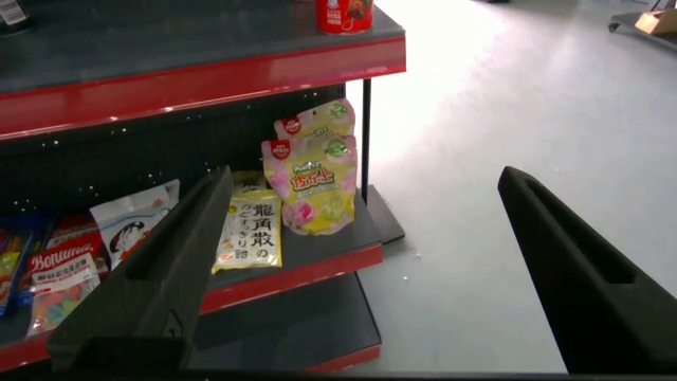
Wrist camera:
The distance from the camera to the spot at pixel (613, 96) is 2037 mm.
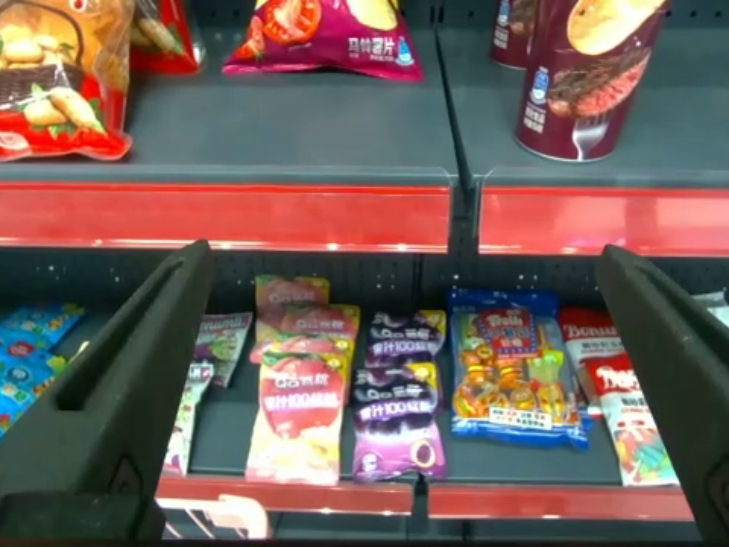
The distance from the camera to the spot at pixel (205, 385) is 632 mm.
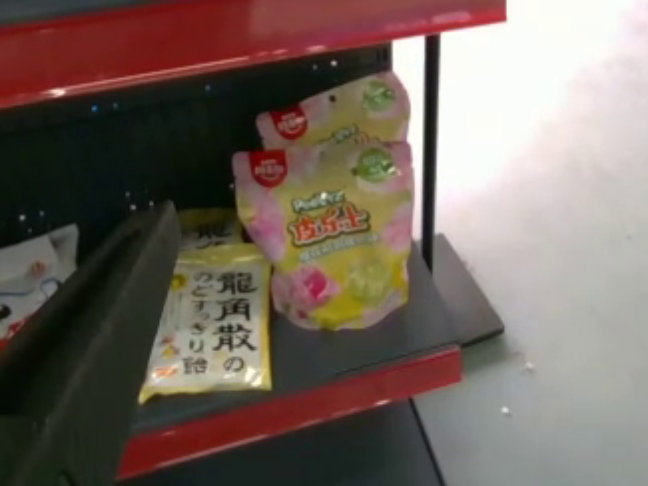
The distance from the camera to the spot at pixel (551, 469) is 1164 mm.
